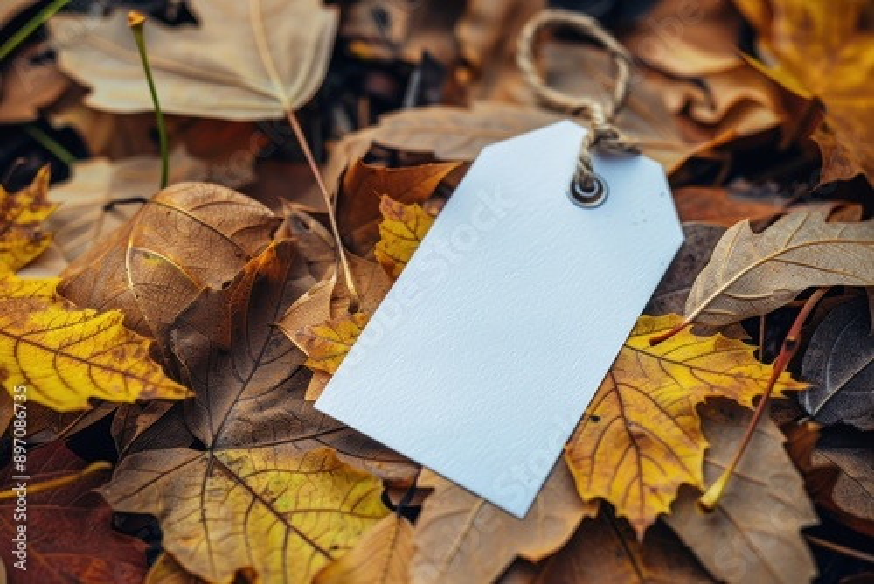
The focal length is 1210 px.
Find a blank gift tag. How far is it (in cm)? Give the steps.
Location: (509, 313)
Opposite edges: (411, 457), (621, 156)
Apparent size = sqrt((621 - 411)^2 + (457 - 156)^2) = 367 px
True size: about 8.1 cm
Depth = focal length * true size / apparent size = 1210 * 8.1 / 367 = 26.7 cm
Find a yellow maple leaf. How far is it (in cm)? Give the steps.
Location: (658, 417)
Opposite edges: (586, 500), (722, 336)
Apparent size = sqrt((722 - 586)^2 + (500 - 336)^2) = 213 px
True size: about 4.4 cm
Depth = focal length * true size / apparent size = 1210 * 4.4 / 213 = 25.0 cm
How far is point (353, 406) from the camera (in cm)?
25.5
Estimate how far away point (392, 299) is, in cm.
26.6
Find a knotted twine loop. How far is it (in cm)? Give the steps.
Location: (581, 104)
Opposite edges: (549, 11), (602, 187)
Apparent size = sqrt((602 - 549)^2 + (187 - 11)^2) = 184 px
True size: about 4.7 cm
Depth = focal length * true size / apparent size = 1210 * 4.7 / 184 = 30.9 cm
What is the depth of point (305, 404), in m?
0.264
